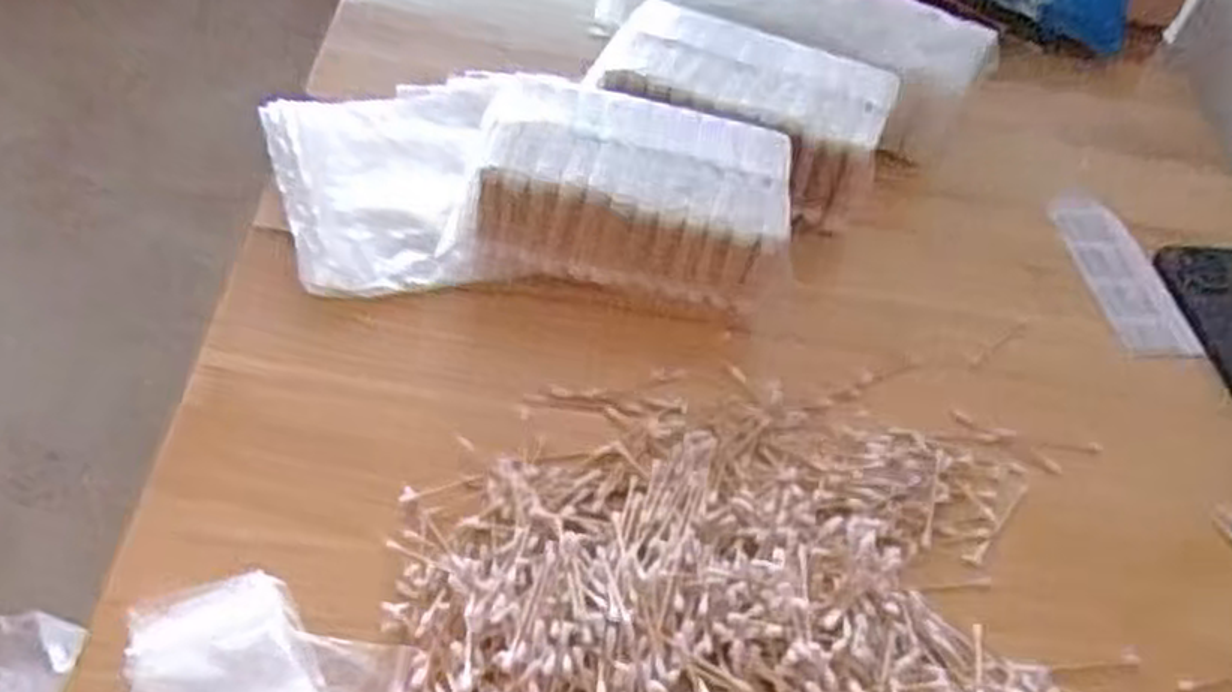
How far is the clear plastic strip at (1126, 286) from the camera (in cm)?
75.1
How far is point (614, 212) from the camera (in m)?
0.655
